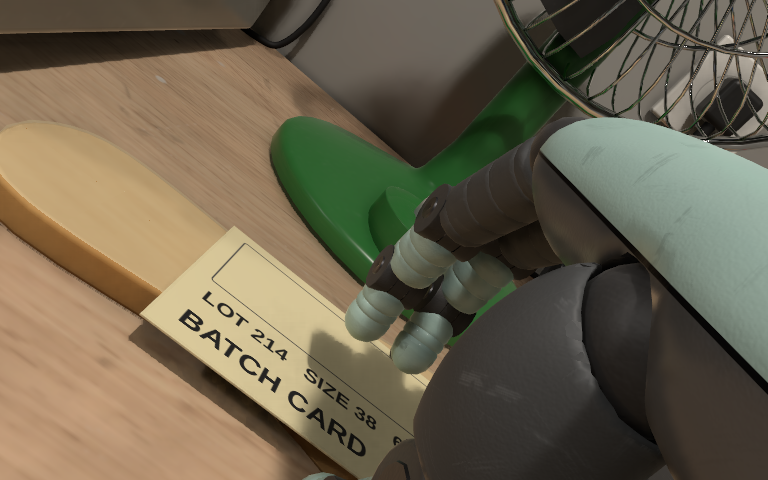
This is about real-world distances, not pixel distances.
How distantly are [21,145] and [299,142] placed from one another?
0.180 m

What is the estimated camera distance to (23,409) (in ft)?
0.450

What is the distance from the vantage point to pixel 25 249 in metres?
0.173

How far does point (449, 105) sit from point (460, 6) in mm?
86

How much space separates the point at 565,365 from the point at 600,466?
0.013 m

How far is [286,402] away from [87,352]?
5.5cm

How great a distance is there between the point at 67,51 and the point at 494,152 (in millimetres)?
228

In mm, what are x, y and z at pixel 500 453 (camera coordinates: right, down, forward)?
(15, 27, 79)

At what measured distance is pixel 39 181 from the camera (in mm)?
179

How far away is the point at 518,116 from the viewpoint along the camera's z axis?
1.167ft

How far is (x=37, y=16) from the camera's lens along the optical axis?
224mm

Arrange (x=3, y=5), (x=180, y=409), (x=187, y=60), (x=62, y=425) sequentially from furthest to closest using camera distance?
(x=187, y=60)
(x=3, y=5)
(x=180, y=409)
(x=62, y=425)

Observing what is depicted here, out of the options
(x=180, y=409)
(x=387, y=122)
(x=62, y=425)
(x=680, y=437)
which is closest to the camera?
(x=680, y=437)

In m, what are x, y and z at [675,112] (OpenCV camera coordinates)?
(0.256, -0.112, 0.543)

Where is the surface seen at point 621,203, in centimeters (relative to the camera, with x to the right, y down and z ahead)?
(3.3, -0.5, 8.5)

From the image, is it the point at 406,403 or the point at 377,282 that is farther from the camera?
the point at 406,403

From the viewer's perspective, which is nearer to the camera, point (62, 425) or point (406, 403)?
point (62, 425)

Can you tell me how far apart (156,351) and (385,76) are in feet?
1.435

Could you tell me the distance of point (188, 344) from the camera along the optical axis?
0.169 metres

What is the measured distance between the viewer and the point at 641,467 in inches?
2.96

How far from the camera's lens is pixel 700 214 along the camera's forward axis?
0.072m

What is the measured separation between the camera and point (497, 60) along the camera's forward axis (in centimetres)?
55.4

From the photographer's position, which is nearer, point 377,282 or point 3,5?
point 377,282
